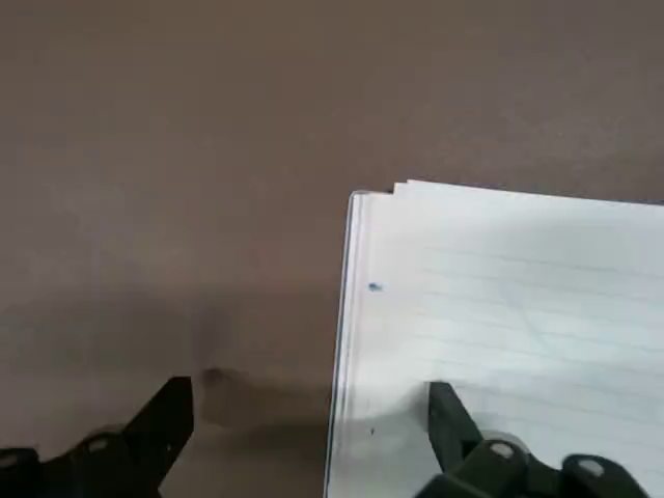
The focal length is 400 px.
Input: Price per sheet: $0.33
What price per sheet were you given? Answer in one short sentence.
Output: The price per sheet is $0.33.
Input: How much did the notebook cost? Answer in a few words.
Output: Can't tell from the photo.
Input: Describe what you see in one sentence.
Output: An open notebook or pad with white lined paper lies on a plain brown surface, with my two black gripper fingers at the bottom of the view.
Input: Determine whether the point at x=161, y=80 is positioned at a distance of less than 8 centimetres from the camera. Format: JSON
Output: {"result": false}
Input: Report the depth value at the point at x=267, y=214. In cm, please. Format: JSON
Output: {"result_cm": 15.5}
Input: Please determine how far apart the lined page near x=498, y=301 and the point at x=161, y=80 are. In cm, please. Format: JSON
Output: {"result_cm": 15.4}
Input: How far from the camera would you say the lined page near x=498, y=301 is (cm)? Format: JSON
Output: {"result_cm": 14.1}
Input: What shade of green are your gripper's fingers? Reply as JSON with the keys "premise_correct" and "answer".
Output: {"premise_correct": false, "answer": "The gripper's fingers are black, not green."}
